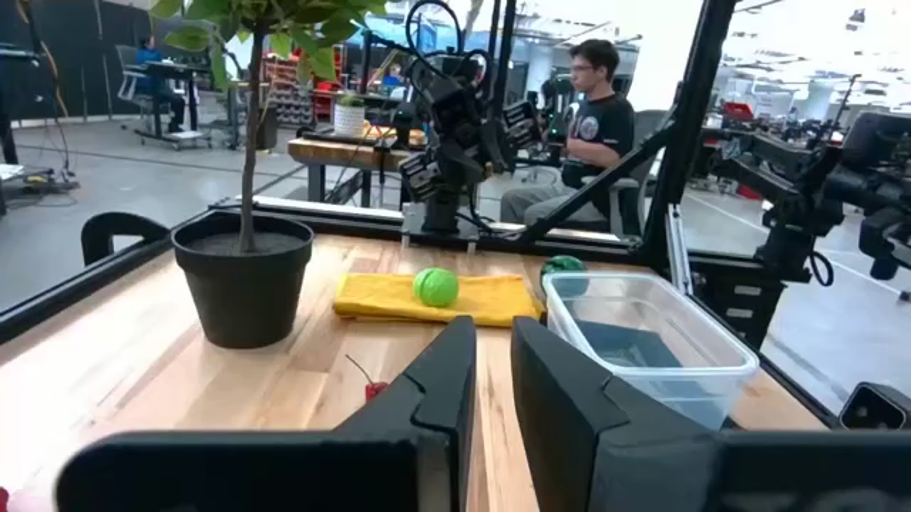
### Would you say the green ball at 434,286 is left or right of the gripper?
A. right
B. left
B

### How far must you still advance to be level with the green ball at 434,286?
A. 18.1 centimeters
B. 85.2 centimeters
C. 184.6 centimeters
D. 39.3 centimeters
D

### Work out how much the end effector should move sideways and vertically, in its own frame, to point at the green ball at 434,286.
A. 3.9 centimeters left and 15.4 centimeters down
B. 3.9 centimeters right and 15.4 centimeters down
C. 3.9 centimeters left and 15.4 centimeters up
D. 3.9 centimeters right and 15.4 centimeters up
A

